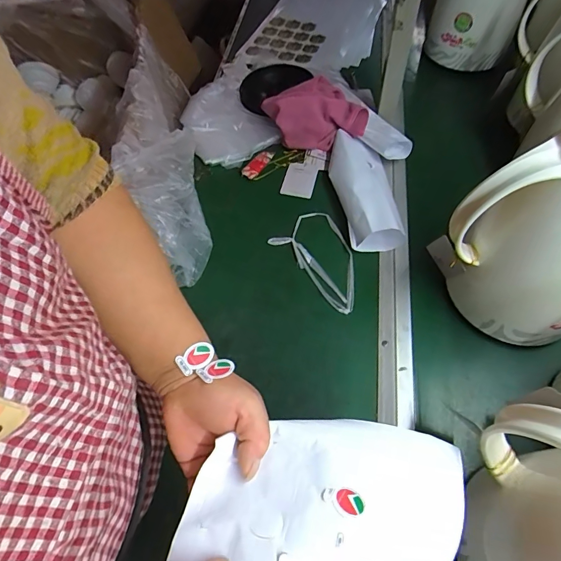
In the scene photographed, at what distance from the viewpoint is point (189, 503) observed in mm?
297

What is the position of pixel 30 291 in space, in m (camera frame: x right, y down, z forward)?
(-0.134, 0.006, 0.216)

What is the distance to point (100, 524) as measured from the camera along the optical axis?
27.1cm

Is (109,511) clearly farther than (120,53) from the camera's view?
No

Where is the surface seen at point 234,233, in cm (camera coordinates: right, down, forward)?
(-6.8, -7.1, 59.4)

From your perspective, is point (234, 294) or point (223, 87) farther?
point (223, 87)

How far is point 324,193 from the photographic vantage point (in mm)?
620

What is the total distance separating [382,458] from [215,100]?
0.67 meters

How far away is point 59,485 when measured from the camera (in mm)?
228

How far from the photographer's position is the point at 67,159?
0.993ft

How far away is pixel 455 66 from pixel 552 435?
77.9cm

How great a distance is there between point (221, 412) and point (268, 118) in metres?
0.56

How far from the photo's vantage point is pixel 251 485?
0.976ft

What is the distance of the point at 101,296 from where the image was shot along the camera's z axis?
307 millimetres

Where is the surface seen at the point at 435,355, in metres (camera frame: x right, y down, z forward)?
(0.295, 0.143, 0.752)

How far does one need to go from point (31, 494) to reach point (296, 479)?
0.17 metres

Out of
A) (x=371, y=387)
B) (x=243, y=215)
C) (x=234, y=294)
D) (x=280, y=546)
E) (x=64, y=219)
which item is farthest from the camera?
(x=243, y=215)

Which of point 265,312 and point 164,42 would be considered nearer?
point 265,312

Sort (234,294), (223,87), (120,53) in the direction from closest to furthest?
(234,294), (223,87), (120,53)

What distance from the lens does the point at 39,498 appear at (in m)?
0.21

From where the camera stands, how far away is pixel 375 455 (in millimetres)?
293

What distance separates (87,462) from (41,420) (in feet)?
0.20

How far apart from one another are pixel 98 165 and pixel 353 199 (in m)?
0.34
